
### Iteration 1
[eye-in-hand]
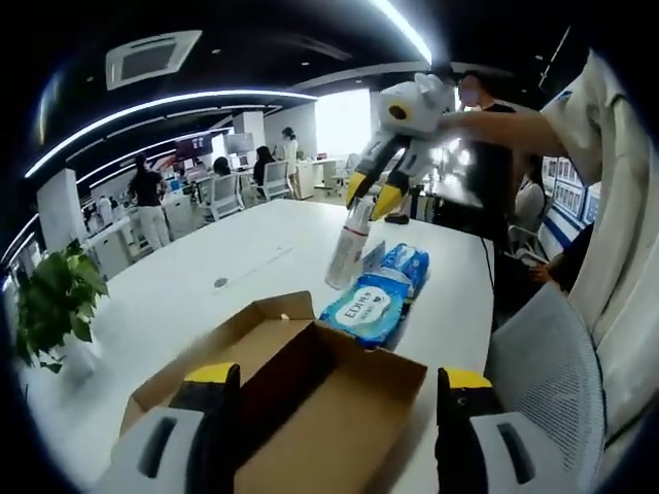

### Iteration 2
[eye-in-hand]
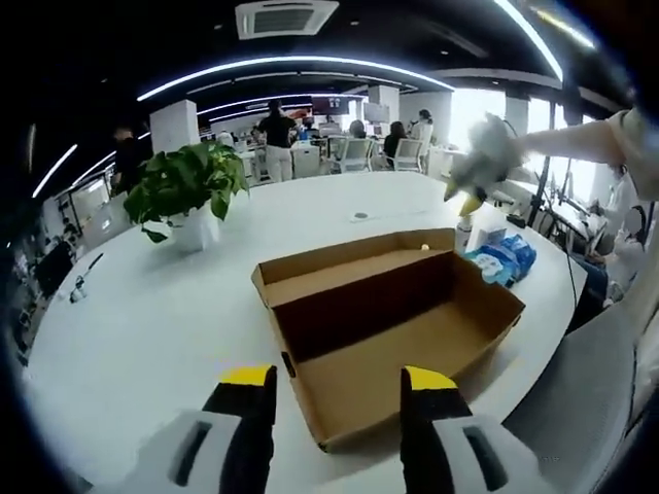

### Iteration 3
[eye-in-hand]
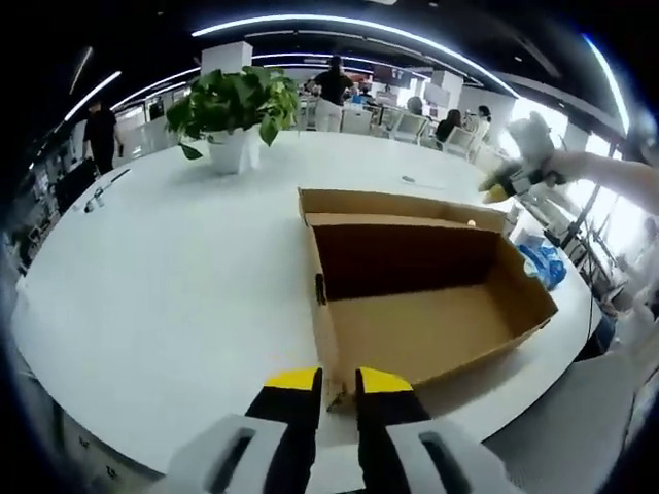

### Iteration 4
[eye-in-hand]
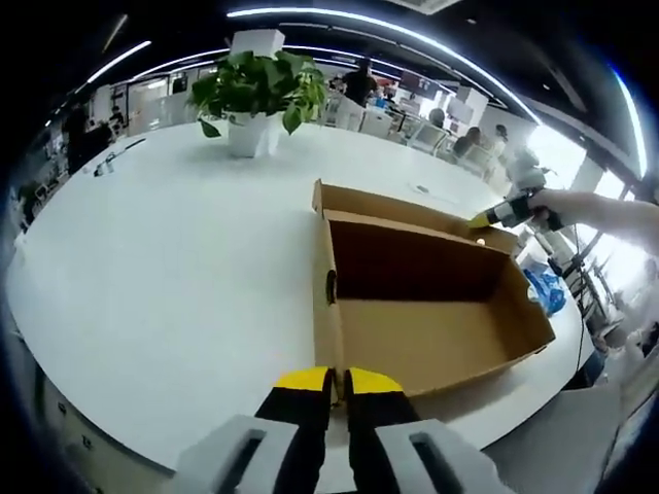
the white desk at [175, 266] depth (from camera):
22.2cm
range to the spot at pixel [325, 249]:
16.7cm
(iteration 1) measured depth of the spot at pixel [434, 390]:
25.6cm
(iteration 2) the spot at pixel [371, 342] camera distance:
29.1cm
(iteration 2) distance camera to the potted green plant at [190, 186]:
37.3cm
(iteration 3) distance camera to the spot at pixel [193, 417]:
13.5cm
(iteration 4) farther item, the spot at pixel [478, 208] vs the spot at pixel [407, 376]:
The spot at pixel [478, 208]
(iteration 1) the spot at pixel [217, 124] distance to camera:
461.9cm
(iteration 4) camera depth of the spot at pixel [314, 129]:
78.1cm
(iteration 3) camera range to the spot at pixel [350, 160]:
62.2cm
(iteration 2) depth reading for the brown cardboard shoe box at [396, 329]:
30.6cm
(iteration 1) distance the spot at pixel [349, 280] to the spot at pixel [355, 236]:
6.1cm
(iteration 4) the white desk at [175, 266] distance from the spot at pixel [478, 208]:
82.7cm
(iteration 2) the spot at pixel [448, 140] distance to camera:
389.4cm
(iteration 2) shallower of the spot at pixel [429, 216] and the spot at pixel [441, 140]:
The spot at pixel [429, 216]
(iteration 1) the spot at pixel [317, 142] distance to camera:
453.8cm
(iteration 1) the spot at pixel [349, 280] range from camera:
28.6cm
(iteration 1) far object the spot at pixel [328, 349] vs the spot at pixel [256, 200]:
The spot at pixel [256, 200]
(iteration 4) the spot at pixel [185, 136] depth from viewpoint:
56.9cm
